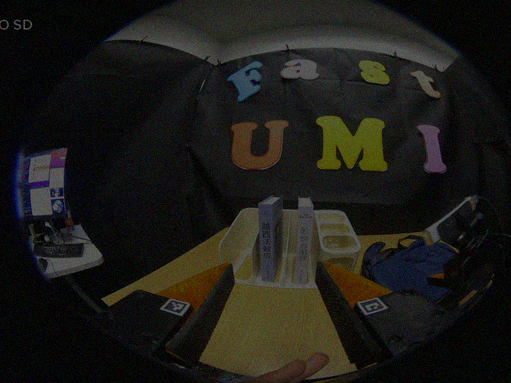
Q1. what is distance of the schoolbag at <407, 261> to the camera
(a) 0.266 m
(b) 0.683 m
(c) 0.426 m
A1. (a)

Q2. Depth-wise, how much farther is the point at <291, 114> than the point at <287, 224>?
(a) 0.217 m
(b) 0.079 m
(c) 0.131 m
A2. (a)

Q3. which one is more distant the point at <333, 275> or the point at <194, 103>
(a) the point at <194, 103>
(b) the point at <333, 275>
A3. (a)

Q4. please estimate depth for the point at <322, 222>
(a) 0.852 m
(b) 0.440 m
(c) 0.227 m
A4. (b)

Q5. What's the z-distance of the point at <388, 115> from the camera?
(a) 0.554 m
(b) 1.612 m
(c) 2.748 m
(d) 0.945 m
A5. (a)

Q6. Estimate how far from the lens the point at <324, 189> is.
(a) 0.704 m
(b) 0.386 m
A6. (a)

